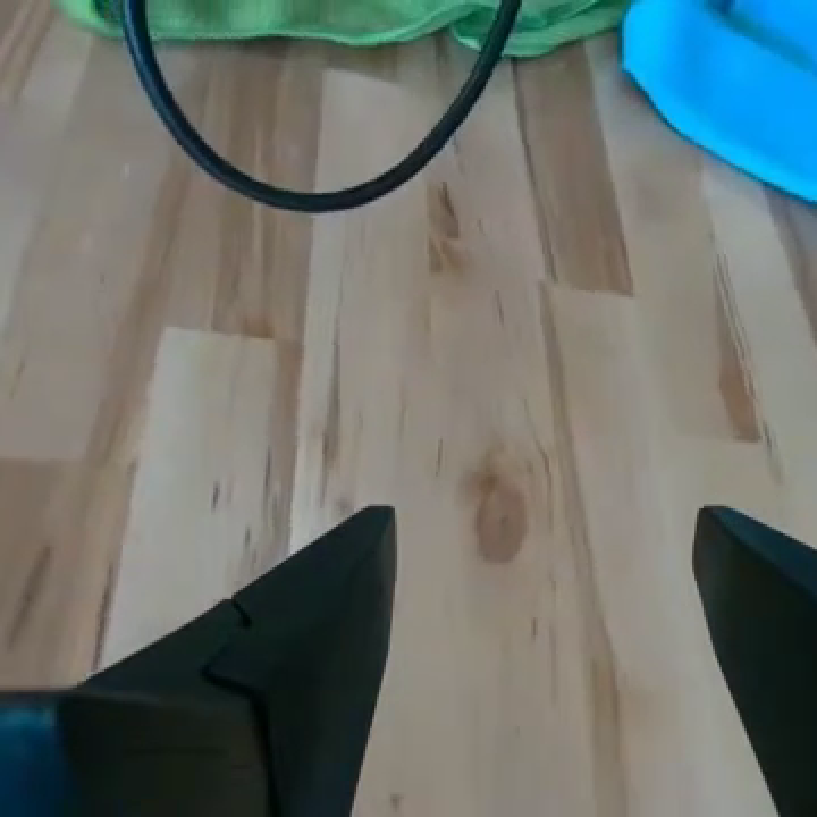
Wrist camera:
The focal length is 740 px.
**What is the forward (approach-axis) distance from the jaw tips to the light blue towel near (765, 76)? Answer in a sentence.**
The forward distance from the fingertips along the tool axis to the light blue towel near (765, 76) is 0.327 metres.

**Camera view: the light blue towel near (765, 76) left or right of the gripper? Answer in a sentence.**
Aligning the TCP with the light blue towel near (765, 76) requires a shift to the right.

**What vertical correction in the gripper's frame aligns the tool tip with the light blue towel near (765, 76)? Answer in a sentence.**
The up/down offset of the light blue towel near (765, 76) from the tool axis, in the tool frame, is 0.092 metres up.

